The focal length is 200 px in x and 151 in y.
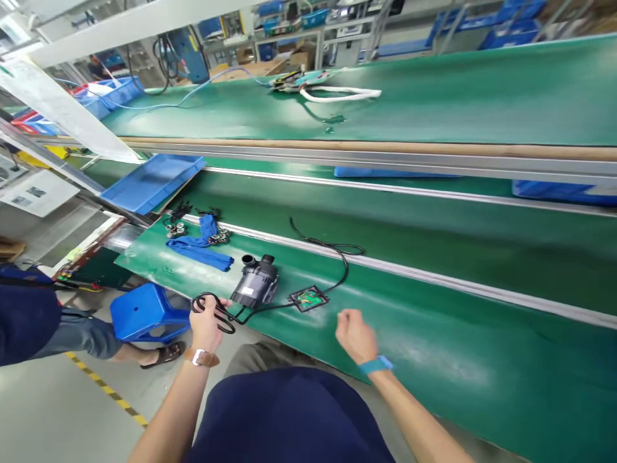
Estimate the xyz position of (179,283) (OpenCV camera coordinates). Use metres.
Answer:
(-0.493, 0.274, 0.675)

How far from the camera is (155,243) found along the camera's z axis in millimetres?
770

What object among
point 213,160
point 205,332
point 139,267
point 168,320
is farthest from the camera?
point 213,160

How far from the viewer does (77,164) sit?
1.637 meters

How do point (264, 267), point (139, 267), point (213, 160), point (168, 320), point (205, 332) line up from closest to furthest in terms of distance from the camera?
point (205, 332) < point (264, 267) < point (139, 267) < point (168, 320) < point (213, 160)

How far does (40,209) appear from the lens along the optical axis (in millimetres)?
732

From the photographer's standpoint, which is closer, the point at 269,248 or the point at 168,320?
the point at 269,248

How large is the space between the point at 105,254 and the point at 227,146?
1.102 m

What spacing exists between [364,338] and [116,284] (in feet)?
4.352

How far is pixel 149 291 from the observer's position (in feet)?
3.067

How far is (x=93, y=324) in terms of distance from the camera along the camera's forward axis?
27.80 inches

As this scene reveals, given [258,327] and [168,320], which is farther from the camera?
[168,320]

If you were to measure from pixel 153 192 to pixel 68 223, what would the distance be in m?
0.682

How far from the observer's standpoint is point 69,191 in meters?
0.865

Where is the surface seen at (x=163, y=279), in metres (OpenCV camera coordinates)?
(-0.575, 0.260, 0.680)

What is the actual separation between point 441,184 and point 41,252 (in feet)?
6.747

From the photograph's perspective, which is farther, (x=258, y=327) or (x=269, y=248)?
(x=269, y=248)

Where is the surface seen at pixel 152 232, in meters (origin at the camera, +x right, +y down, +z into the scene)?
(-0.757, 0.005, 0.819)

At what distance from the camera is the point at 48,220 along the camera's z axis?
2.638 feet

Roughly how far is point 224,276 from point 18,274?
6.344ft

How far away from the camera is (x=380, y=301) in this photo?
686 millimetres

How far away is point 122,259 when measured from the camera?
72.0 cm

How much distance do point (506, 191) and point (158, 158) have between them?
166.3cm
